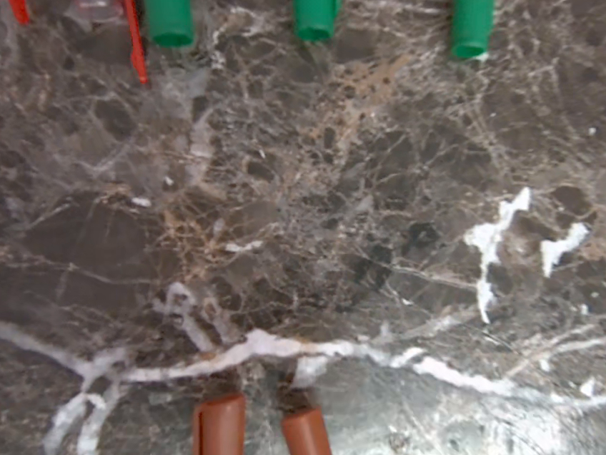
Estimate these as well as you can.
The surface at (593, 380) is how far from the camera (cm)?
About 15.8 cm from the camera.
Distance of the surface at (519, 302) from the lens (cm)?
About 15.5 cm.
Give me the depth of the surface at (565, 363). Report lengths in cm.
I'd say 15.7 cm.
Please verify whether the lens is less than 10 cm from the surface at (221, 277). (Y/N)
N
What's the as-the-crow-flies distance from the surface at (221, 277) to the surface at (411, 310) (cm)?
Around 6.0 cm.
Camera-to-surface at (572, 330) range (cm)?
It's about 15.7 cm away.
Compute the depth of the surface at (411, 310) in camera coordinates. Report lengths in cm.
15.1 cm from the camera.
